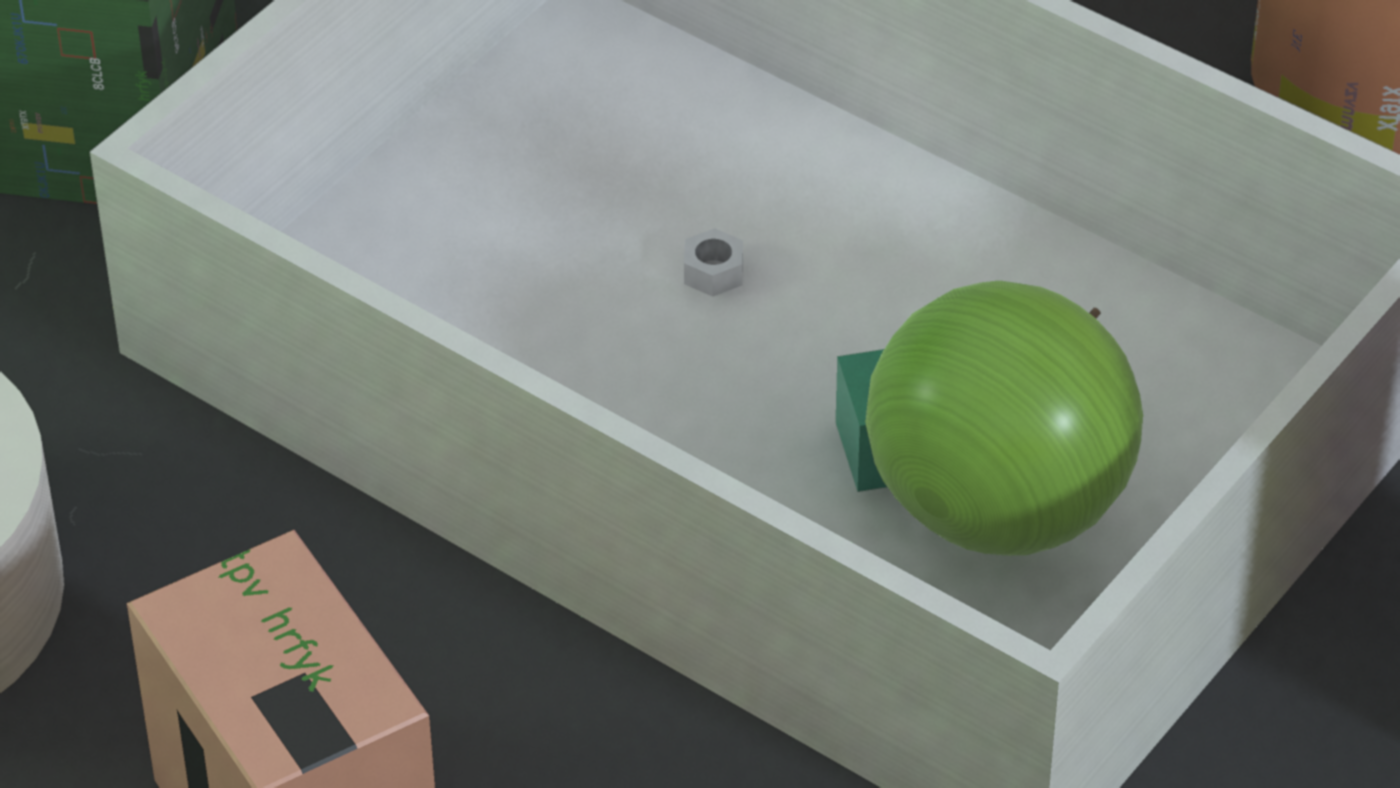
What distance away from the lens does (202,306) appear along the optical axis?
1.11 meters

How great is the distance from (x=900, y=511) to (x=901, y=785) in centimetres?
9.3

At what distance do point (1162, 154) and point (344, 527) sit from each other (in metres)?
0.24

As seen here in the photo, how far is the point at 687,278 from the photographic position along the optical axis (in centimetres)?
116.7

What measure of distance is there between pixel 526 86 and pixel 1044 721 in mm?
314

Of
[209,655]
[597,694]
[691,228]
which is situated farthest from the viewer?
[691,228]

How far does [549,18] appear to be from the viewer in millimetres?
1246

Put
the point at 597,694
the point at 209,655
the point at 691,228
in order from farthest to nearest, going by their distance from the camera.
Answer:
the point at 691,228 → the point at 597,694 → the point at 209,655

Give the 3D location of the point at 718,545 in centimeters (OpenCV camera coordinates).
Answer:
(0.4, 3.7, 103.2)

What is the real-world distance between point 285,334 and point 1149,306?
0.24 metres

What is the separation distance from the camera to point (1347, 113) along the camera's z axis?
3.902 feet

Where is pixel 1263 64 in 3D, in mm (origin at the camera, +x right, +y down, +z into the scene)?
(160, -94, 1208)

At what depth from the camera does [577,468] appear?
1.05 metres

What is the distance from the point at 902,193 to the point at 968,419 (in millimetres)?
170

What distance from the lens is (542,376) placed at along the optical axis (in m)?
1.05

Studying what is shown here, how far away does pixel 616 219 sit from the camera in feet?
3.90

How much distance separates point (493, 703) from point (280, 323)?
114 mm

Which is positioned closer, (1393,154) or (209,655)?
(209,655)

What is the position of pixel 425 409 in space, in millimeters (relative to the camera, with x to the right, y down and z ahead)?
(-70, 4, 1077)

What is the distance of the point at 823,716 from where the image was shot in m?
1.05

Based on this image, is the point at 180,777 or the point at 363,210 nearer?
the point at 180,777

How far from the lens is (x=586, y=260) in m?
1.18
